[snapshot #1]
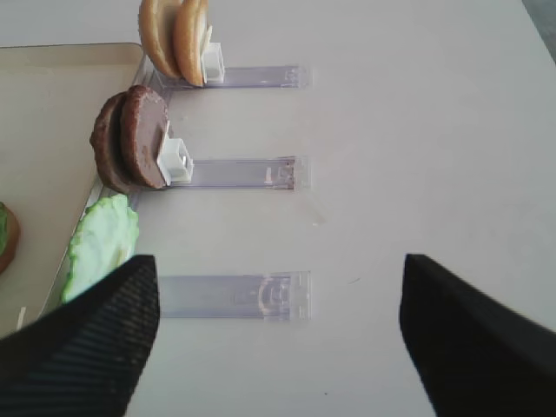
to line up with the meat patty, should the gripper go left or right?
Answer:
left
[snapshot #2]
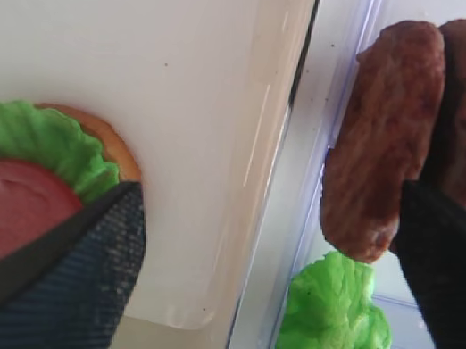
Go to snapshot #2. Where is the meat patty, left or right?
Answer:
right
